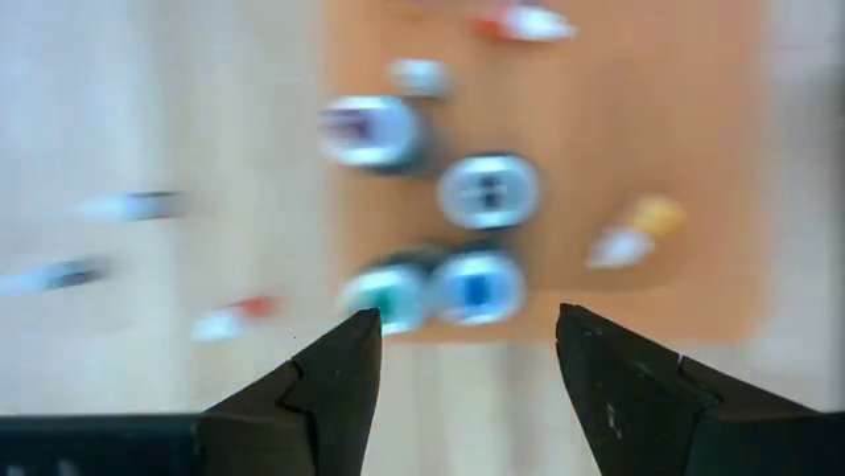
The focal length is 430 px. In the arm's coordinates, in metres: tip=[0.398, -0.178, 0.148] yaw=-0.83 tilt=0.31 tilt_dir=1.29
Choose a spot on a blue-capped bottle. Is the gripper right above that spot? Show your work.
Blue-capped bottle: pixel (478, 286)
Spot straight below the gripper: (478, 275)
Gap right in the image ≈ 0.001 m
Gap up in the image ≈ -0.005 m
Image right, in the arm's axes = (cos(yaw), sin(yaw)) = (cos(-0.83), sin(-0.83)) = (0.675, -0.738)
Image up, in the arm's axes = (-sin(yaw), cos(yaw)) = (0.738, 0.675)
Move = gap right × image right + gap up × image up = 0.001 × (0.675, -0.738) + (-0.005) × (0.738, 0.675) = (-0.003, -0.004) m
New position = tip + move = (0.398, -0.178) + (-0.003, -0.004) = (0.395, -0.182) m
Length of the move = √((-0.003)² + (-0.004)²) = 0.005 m
Lined up (within 0.02 m)? 0.005 < 0.02, so yes
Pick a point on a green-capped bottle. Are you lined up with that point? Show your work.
Green-capped bottle: pixel (387, 294)
Spot straight below the gripper: (478, 275)
Gap right in the image ≈ -0.036 m
Gap up in the image ≈ -0.008 m
Image right, in the arm's axes = (cos(yaw), sin(yaw)) = (cos(-0.83), sin(-0.83)) = (0.675, -0.738)
Image up, in the arm's axes = (-sin(yaw), cos(yaw)) = (0.738, 0.675)
Move = gap right × image right + gap up × image up = -0.036 × (0.675, -0.738) + (-0.008) × (0.738, 0.675) = (-0.030, 0.021) m
New position = tip + move = (0.398, -0.178) + (-0.030, 0.021) = (0.368, -0.157) m
Length of the move = √((-0.030)² + 0.021²) = 0.037 m
Lined up (within 0.02 m)? 0.037 ≥ 0.02, so no
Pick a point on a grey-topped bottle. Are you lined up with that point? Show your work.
Grey-topped bottle: pixel (489, 189)
Spot straight below the gripper: (478, 275)
Gap right in the image ≈ 0.003 m
Gap up in the image ≈ 0.036 m
Image right, in the arm's axes = (cos(yaw), sin(yaw)) = (cos(-0.83), sin(-0.83)) = (0.675, -0.738)
Image up, in the arm's axes = (-sin(yaw), cos(yaw)) = (0.738, 0.675)
Move = gap right × image right + gap up × image up = 0.003 × (0.675, -0.738) + 0.036 × (0.738, 0.675) = (0.029, 0.022) m
New position = tip + move = (0.398, -0.178) + (0.029, 0.022) = (0.427, -0.156) m
Length of the move = √(0.029² + 0.022²) = 0.036 m
Lined up (within 0.02 m)? 0.036 ≥ 0.02, so no
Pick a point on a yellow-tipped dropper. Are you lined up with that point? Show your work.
Yellow-tipped dropper: pixel (634, 222)
Spot straight below the gripper: (478, 275)
Gap right in the image ≈ 0.083 m
Gap up in the image ≈ 0.017 m
Image right, in the arm's axes = (cos(yaw), sin(yaw)) = (cos(-0.83), sin(-0.83)) = (0.675, -0.738)
Image up, in the arm's axes = (-sin(yaw), cos(yaw)) = (0.738, 0.675)
Move = gap right × image right + gap up × image up = 0.083 × (0.675, -0.738) + 0.017 × (0.738, 0.675) = (0.069, -0.050) m
New position = tip + move = (0.398, -0.178) + (0.069, -0.050) = (0.467, -0.228) m
Length of the move = √(0.069² + (-0.050)²) = 0.085 m
Lined up (within 0.02 m)? 0.085 ≥ 0.02, so no
